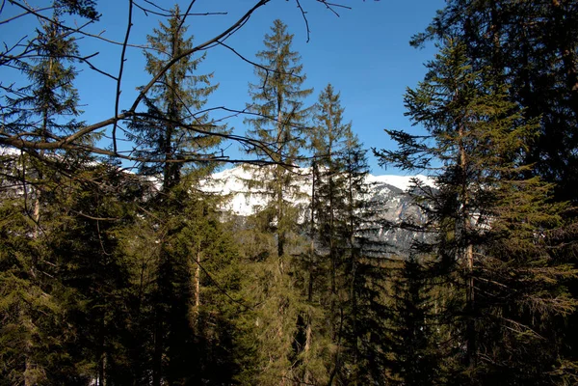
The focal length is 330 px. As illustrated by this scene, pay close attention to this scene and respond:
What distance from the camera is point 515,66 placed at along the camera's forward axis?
8.59 m

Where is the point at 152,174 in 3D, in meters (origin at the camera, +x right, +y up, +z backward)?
(-0.57, 0.08, -1.39)

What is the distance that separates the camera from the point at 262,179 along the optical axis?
1331 centimetres

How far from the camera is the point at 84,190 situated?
5.69ft

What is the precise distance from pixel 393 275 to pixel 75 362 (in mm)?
10514

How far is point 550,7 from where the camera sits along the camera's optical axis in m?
7.92

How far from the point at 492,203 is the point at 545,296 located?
205cm

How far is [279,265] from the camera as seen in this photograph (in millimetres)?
12656

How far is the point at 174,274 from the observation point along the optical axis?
10.8 meters

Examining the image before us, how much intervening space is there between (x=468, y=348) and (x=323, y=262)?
8649 mm

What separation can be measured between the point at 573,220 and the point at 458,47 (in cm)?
421

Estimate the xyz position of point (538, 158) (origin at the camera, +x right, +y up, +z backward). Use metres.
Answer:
(6.03, 0.83, -8.10)

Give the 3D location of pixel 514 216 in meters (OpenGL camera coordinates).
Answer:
(4.00, -0.42, -5.92)

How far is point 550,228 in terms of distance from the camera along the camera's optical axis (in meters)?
7.58

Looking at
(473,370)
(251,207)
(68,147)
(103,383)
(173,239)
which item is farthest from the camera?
(251,207)

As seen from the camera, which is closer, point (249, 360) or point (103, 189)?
point (103, 189)

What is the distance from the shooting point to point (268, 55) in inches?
544

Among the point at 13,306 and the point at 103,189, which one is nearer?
the point at 103,189

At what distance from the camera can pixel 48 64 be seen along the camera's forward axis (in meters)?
8.67

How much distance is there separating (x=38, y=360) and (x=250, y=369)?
5978 mm

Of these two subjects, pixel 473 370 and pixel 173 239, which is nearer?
pixel 473 370

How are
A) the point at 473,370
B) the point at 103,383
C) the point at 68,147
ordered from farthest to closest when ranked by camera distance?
the point at 103,383 > the point at 473,370 > the point at 68,147

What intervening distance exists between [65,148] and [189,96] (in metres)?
11.3
